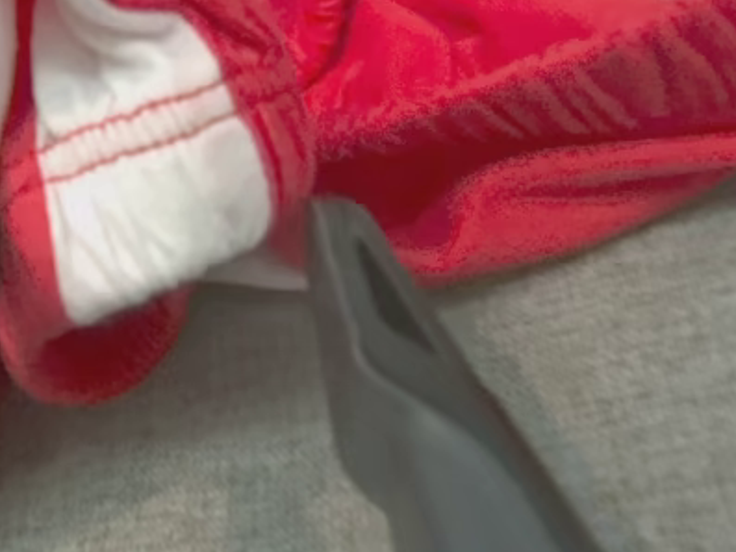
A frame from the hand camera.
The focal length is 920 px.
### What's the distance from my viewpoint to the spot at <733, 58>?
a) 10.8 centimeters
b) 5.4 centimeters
a

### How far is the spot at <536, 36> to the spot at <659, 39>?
2.0 centimeters.

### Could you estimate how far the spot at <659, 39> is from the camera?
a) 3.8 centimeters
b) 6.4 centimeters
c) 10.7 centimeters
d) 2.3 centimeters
c

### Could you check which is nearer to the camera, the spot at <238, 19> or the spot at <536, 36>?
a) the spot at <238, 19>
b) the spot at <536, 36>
a

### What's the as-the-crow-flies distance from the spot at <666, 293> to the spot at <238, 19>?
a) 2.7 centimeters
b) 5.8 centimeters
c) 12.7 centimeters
b

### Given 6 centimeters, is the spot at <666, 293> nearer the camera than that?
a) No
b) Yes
a

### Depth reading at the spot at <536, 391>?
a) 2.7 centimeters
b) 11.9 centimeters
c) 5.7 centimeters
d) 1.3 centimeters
b

